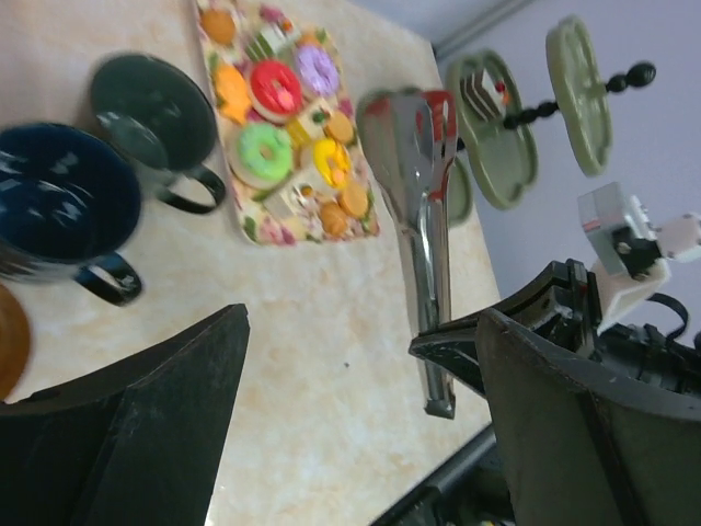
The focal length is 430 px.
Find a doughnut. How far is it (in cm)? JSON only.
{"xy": [274, 84], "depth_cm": 46.7}
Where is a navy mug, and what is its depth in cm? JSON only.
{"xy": [69, 191], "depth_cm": 31.3}
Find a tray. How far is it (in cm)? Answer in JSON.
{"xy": [296, 219], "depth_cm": 48.5}
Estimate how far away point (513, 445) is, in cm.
11.0
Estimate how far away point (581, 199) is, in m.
0.242
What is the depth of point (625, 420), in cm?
6.3
